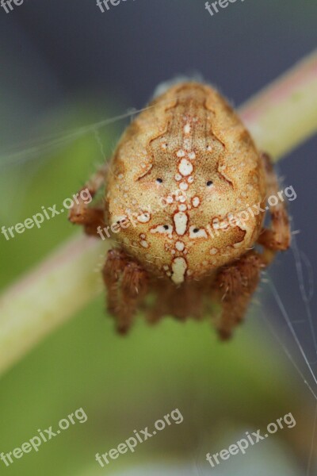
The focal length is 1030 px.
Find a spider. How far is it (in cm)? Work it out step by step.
Pixel: (185, 213)
Opposite edges: (178, 317), (192, 82)
Span in the image = √((192 - 178)² + (317 - 82)²) = 235 px
Physical span ≈ 1.3 cm
Depth = focal length × physical span / span in the image = 1030 × 1.3 / 235 = 5.7 cm
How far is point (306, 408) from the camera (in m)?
0.07
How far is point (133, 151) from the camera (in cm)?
5.6
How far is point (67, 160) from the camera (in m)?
0.07
